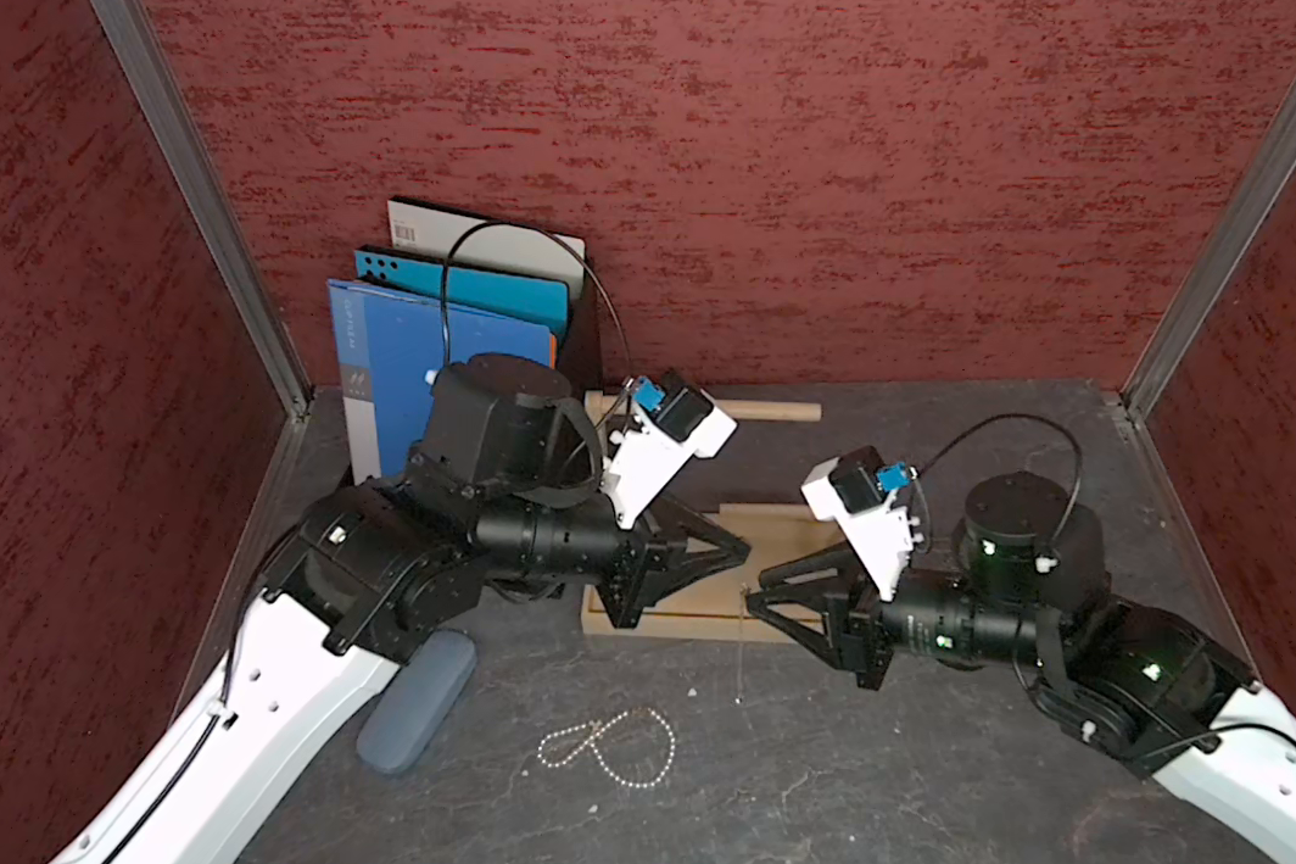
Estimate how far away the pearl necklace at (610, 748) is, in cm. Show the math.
Physical size ≈ 14.5 cm
Opposite edges: (540, 748), (680, 748)
Size in the image = 680 - 540 = 140 px
Focal length ≈ 880 px
Depth = focal length × physical size / size in the image = 880 × 14.5 / 140 = 91.1 cm
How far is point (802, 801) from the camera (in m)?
0.882
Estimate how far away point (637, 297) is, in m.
1.140
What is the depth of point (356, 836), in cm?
85.7
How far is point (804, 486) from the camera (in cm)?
56.1
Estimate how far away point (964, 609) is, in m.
0.545
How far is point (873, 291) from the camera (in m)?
1.131
